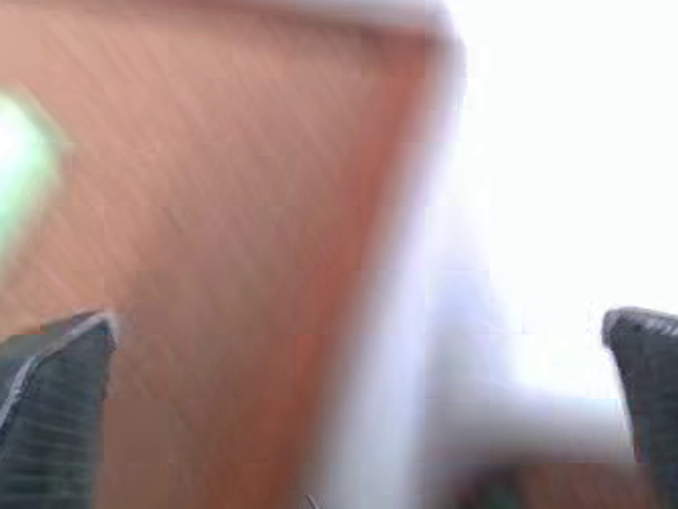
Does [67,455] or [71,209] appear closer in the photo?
[67,455]

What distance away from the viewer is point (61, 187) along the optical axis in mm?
219

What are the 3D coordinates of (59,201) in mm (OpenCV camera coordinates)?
(-78, -15, 216)

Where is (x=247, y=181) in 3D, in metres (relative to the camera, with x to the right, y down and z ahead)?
(-0.025, -0.020, 0.218)

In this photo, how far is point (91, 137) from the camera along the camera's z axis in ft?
0.755

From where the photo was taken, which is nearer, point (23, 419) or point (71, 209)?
point (23, 419)

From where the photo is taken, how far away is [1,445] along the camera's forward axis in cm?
6.5

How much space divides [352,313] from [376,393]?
21mm

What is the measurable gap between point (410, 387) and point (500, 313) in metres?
0.033

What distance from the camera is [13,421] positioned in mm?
67

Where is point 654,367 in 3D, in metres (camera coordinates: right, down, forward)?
(0.037, 0.013, 0.094)

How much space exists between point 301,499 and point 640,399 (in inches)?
3.40

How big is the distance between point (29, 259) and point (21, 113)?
0.057 m

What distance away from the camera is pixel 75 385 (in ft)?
0.276

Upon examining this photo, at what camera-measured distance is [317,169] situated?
0.718 ft

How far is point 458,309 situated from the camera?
7.95 inches

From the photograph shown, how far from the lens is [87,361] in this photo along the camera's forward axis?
9.0cm

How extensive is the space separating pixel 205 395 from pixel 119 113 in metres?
0.100

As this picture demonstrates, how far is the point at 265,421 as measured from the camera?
0.174m
